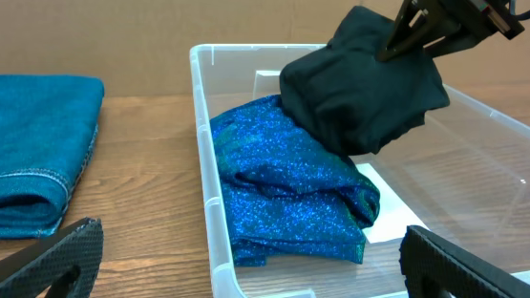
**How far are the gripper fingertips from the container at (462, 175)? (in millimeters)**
325 millimeters.

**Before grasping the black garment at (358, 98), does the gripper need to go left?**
No.

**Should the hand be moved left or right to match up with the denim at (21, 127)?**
Left.

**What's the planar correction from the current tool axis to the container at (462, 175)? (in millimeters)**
Right: 226 millimeters and down: 118 millimeters.

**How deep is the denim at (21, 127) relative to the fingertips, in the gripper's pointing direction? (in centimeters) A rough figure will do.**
26 centimeters.

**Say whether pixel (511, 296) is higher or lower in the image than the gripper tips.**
Lower.

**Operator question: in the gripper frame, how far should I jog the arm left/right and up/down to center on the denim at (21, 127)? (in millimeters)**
Left: 275 millimeters and down: 90 millimeters.

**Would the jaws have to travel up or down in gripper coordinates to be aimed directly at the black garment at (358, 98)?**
Down.

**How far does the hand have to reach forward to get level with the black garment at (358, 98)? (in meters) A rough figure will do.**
0.21 meters.

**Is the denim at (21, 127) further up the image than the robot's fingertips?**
Yes.

